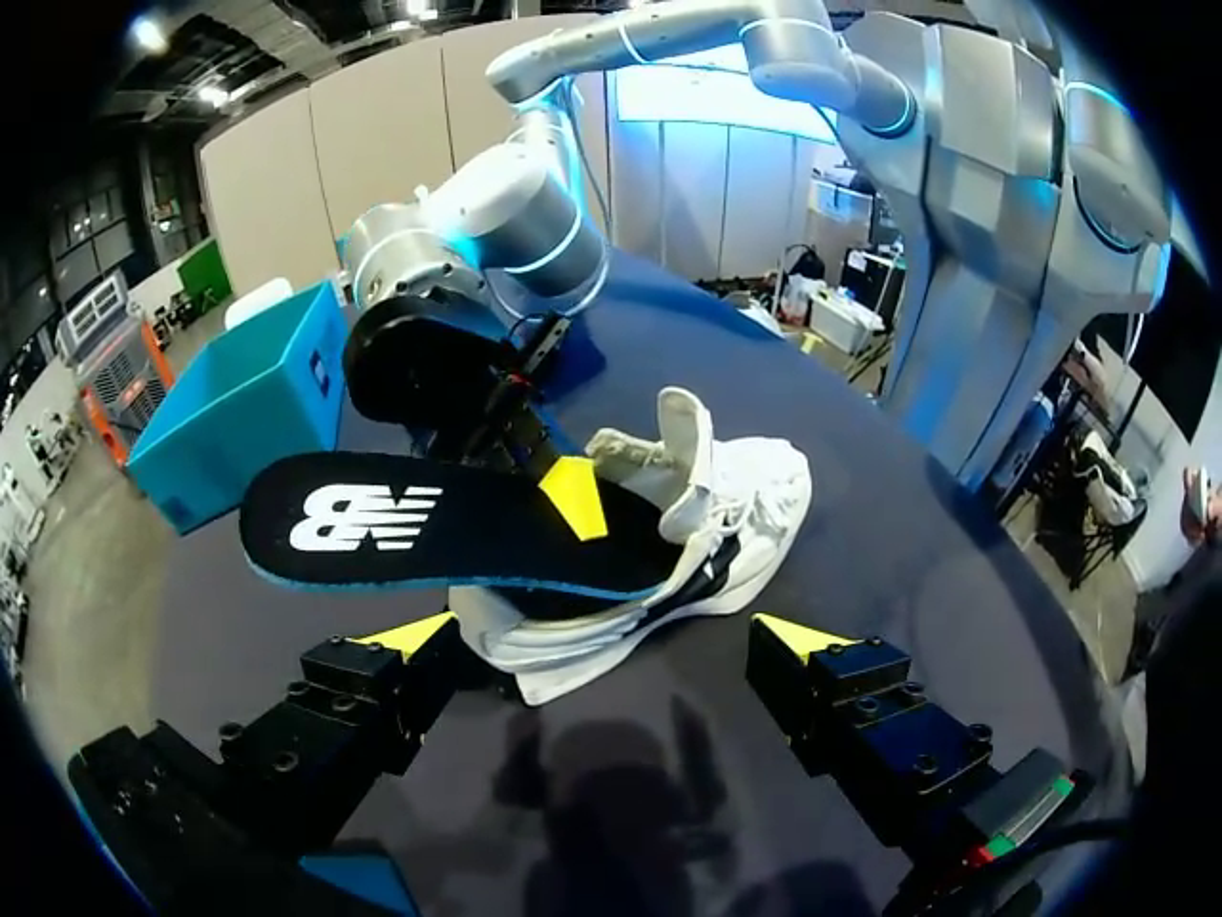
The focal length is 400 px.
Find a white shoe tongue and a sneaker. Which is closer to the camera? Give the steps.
White shoe tongue: pixel (690, 411), depth ≈ 18.3 cm
Sneaker: pixel (732, 497), depth ≈ 22.7 cm
Comparison: 18.3 < 22.7
Closer to the camera: white shoe tongue
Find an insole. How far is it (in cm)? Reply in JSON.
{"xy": [333, 520], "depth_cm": 10.4}
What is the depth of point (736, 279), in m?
2.545
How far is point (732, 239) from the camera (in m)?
2.300
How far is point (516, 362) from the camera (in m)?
0.214
